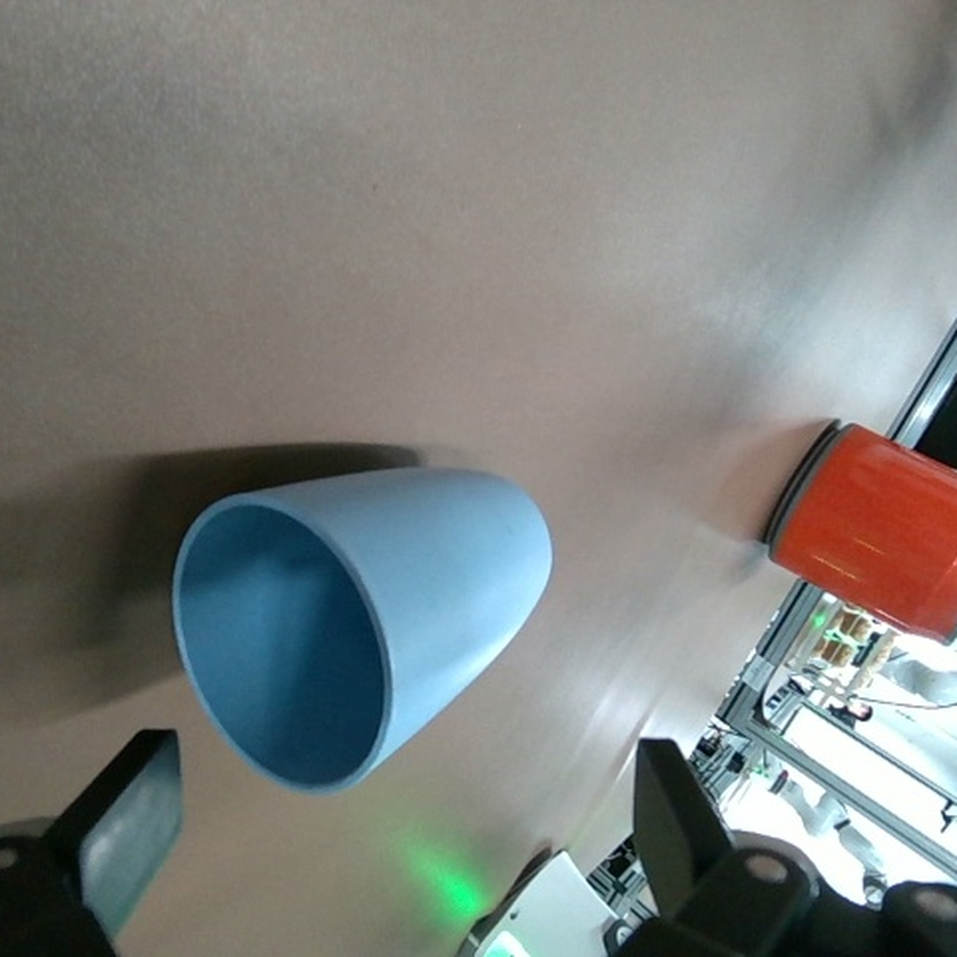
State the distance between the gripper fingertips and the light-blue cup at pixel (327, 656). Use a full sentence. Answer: The light-blue cup at pixel (327, 656) is located 7.6 centimeters from the end effector's fingertips.
